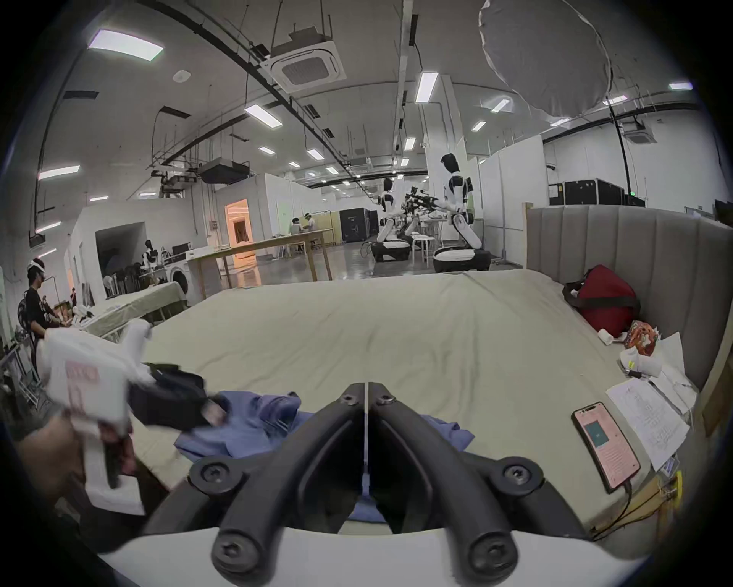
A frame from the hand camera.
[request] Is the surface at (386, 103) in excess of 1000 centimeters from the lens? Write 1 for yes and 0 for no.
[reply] 0
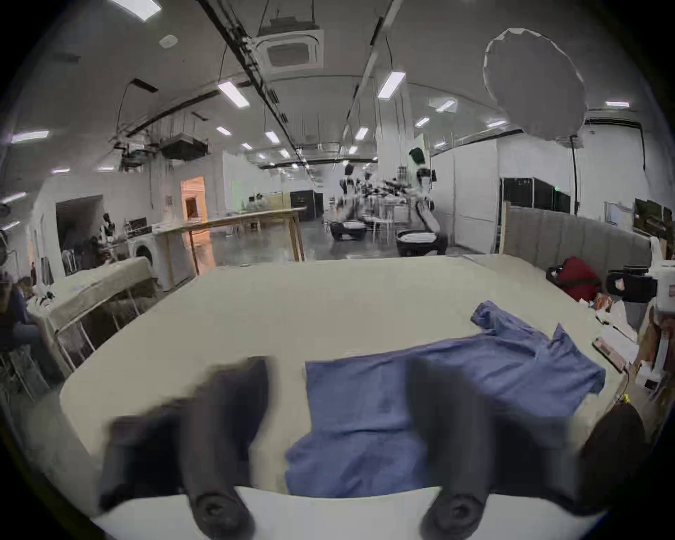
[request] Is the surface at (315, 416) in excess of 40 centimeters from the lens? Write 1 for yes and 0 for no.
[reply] 0
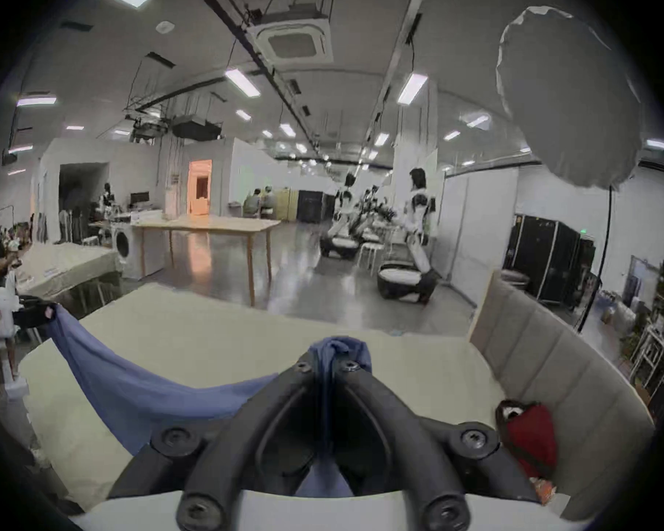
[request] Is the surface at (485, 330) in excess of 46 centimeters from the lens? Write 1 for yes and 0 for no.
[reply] 1
